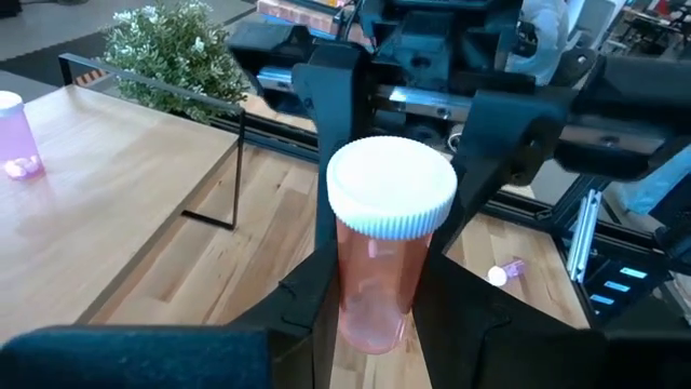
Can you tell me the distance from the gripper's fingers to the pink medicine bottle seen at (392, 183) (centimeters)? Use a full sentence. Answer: The distance from the fingertips to the pink medicine bottle seen at (392, 183) is 4.4 cm.
